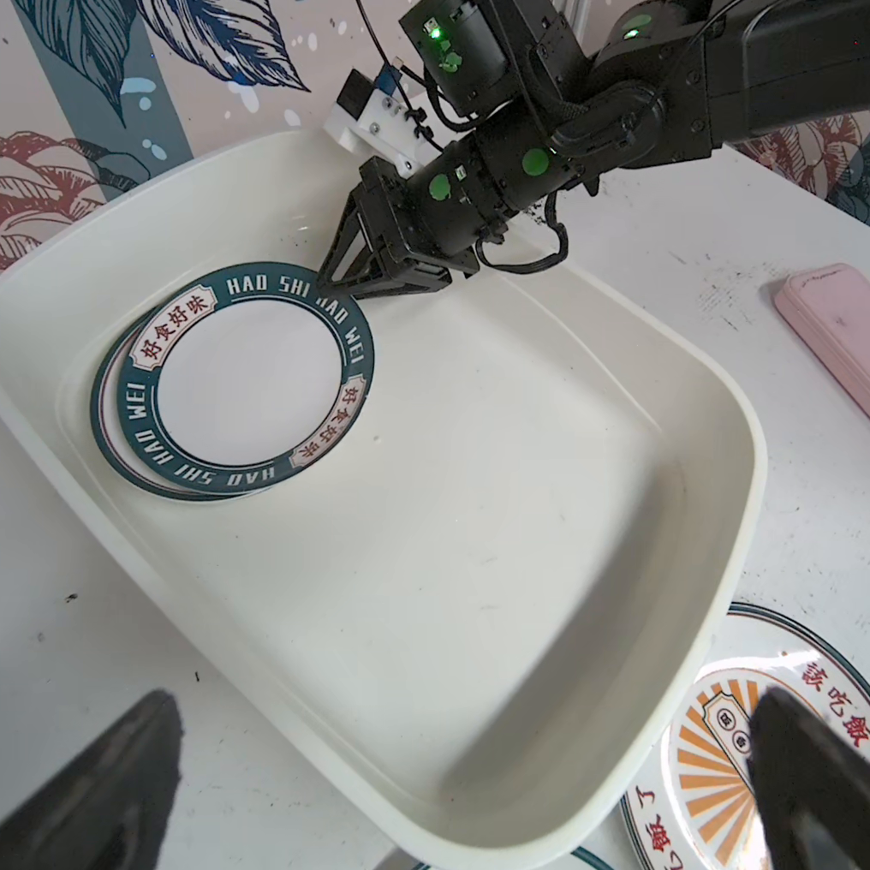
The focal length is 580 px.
Q1. fingertip offset to the cream plastic bin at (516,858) in gripper frame?
[A] right: 0.9 inches; down: 7.0 inches; forward: 2.7 inches
[B] right: 0.9 inches; up: 7.0 inches; forward: 2.7 inches
[C] left: 0.9 inches; up: 7.0 inches; forward: 2.7 inches
[D] left: 0.9 inches; down: 7.0 inches; forward: 2.7 inches
A1. [A] right: 0.9 inches; down: 7.0 inches; forward: 2.7 inches

Q2. How far laterally do the gripper fingers have to travel to be aligned with the green-banded plate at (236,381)?
[A] right: 6.6 inches
[B] left: 6.6 inches
A2. [B] left: 6.6 inches

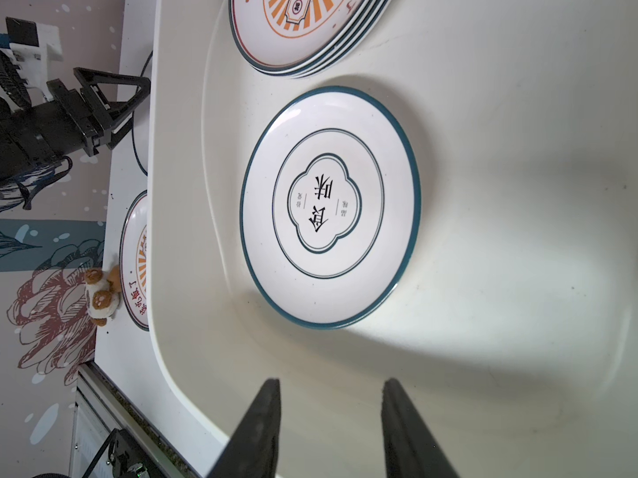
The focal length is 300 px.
Q3. fingertip offset to the plastic bin at (551,193) in gripper frame?
[A] left: 4.9 inches; up: 1.1 inches; forward: 3.6 inches
[B] right: 4.9 inches; up: 1.1 inches; forward: 3.6 inches
[C] right: 4.9 inches; down: 1.1 inches; forward: 3.6 inches
[D] left: 4.9 inches; down: 1.1 inches; forward: 3.6 inches
A3. [B] right: 4.9 inches; up: 1.1 inches; forward: 3.6 inches

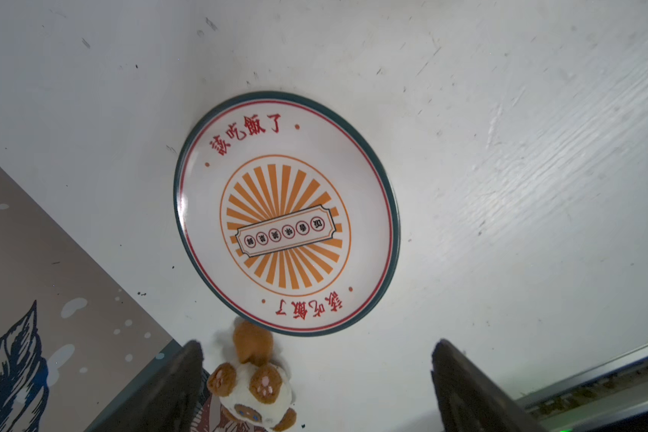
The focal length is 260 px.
Q4. fingertip offset to the small plush toy in gripper frame?
[A] right: 2.1 inches; up: 5.6 inches; forward: 3.0 inches
[B] left: 2.1 inches; down: 5.6 inches; forward: 3.0 inches
[C] left: 2.1 inches; up: 5.6 inches; forward: 3.0 inches
[D] right: 2.1 inches; down: 5.6 inches; forward: 3.0 inches
A4. [B] left: 2.1 inches; down: 5.6 inches; forward: 3.0 inches

